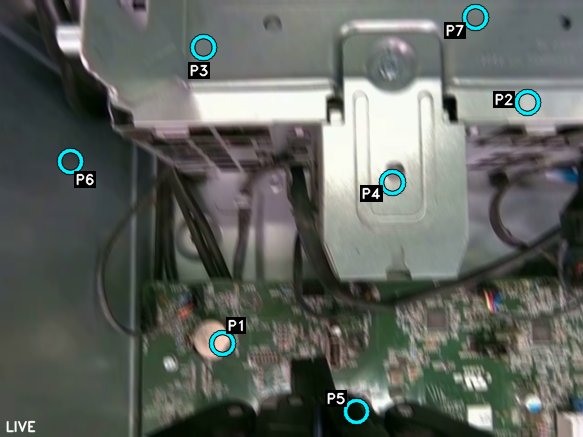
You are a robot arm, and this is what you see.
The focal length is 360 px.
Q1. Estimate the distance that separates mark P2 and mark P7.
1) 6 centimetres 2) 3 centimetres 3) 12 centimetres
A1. 2

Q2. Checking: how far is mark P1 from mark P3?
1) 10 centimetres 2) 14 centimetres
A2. 2

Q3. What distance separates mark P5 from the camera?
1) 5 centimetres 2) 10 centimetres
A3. 2

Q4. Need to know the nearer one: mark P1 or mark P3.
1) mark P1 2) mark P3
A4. 2

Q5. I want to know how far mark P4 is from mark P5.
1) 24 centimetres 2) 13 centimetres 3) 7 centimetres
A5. 3

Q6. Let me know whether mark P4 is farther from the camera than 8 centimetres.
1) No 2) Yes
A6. 2

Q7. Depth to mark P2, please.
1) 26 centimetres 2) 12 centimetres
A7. 2

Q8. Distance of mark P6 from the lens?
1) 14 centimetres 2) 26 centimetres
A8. 1

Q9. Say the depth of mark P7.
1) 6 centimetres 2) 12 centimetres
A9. 2

